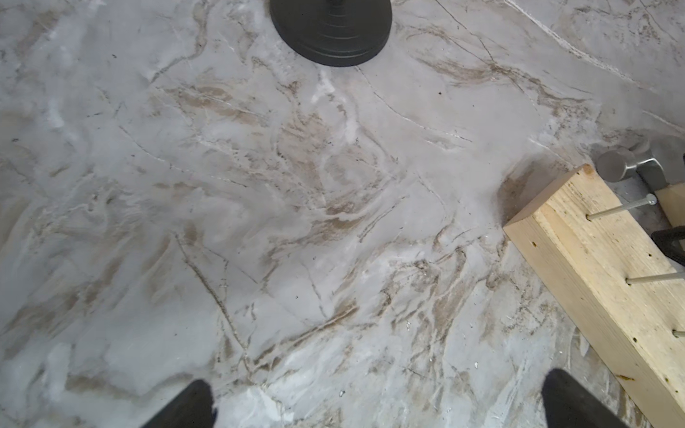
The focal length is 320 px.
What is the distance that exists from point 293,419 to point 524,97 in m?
0.334

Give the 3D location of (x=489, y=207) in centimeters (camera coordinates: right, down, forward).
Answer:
(13.0, -0.5, 27.6)

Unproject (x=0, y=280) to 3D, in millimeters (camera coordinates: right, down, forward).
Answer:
(-206, 37, 213)

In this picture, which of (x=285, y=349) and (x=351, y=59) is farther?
(x=351, y=59)

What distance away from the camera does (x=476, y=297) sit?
25.3 centimetres

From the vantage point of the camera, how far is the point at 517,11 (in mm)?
346

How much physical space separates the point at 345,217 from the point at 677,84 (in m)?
0.437

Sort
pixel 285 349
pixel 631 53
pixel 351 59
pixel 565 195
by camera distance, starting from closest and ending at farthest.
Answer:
pixel 285 349 < pixel 565 195 < pixel 351 59 < pixel 631 53

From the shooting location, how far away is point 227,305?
0.226 meters

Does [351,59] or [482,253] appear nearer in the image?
[482,253]

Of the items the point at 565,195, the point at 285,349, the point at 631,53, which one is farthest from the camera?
the point at 631,53

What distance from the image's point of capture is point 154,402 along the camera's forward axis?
0.207 metres

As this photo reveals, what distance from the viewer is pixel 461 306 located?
0.250 m

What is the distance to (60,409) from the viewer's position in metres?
0.200

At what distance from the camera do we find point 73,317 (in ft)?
0.697

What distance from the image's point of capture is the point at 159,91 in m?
0.259

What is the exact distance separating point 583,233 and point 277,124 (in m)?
0.254

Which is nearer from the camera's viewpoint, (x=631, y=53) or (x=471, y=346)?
(x=471, y=346)

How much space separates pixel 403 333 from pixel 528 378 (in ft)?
0.345

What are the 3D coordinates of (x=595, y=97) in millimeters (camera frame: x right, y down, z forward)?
(275, -118, 331)

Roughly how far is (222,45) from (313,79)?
0.078 m

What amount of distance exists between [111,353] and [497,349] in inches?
10.39

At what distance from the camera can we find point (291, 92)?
0.905ft
